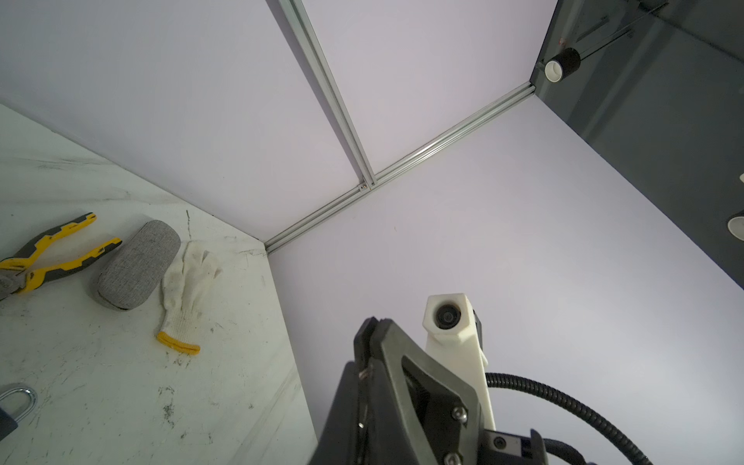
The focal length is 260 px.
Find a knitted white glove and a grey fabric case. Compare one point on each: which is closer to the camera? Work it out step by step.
Knitted white glove: pixel (189, 276), depth ≈ 46.3 cm
Grey fabric case: pixel (133, 273), depth ≈ 34.5 cm
Depths: 34.5 < 46.3
Closer: grey fabric case
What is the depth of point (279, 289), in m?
0.821
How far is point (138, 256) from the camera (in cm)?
36.2
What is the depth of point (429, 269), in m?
0.716
